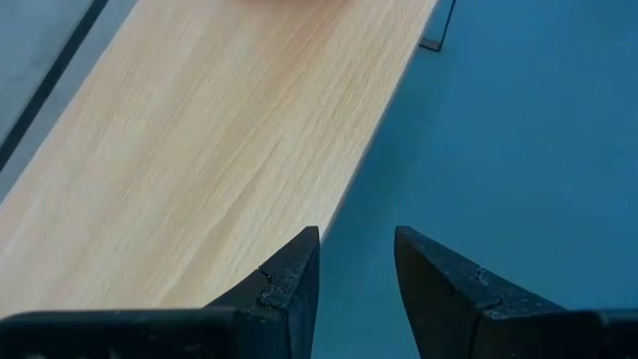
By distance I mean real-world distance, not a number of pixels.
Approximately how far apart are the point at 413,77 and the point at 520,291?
1.132 feet

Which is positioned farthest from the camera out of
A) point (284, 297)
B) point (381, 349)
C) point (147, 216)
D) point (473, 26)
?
point (473, 26)

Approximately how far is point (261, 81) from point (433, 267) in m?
0.178

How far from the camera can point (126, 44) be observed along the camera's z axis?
0.770 feet

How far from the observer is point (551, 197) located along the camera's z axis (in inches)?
12.63

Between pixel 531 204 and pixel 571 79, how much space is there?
0.144m

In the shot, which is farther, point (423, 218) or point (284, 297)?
point (423, 218)

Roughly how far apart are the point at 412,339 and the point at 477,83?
271 mm

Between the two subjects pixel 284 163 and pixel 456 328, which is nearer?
pixel 456 328

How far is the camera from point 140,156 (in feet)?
0.690

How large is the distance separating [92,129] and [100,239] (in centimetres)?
7.3

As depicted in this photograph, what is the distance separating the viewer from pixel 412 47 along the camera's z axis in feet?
0.710

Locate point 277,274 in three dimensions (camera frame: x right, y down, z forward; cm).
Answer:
(-0.9, 2.0, 7.1)

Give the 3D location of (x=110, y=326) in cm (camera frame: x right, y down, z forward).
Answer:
(-2.2, 1.5, 3.5)

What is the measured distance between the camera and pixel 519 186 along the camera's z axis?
1.077ft

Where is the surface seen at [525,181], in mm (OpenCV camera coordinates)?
(203, 2, 329)

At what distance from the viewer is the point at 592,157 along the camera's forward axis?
1.065ft

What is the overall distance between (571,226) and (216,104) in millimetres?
331

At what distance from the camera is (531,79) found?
1.160 feet

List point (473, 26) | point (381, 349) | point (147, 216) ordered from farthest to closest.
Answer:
point (473, 26)
point (381, 349)
point (147, 216)

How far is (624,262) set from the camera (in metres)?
0.298

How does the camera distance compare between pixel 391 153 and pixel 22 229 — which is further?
pixel 391 153

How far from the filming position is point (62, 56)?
1.338 meters
